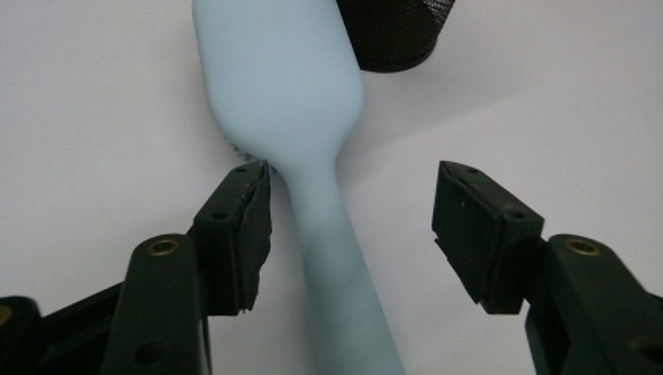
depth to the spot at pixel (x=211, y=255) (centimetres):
7.4
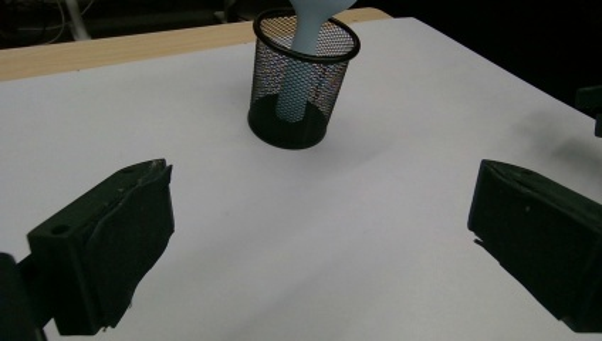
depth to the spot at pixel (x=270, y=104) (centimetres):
26.9
